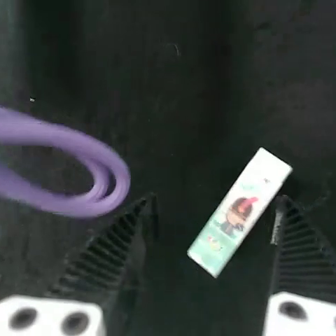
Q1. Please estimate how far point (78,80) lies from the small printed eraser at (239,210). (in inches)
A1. 4.9 inches.

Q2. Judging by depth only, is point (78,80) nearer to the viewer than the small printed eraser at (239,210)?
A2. No.

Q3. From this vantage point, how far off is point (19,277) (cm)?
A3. 19.8 centimeters.

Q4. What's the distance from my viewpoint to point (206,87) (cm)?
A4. 16.7 centimeters.

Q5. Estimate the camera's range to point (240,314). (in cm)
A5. 15.4 centimeters.

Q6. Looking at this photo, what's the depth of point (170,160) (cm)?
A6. 17.1 centimeters.

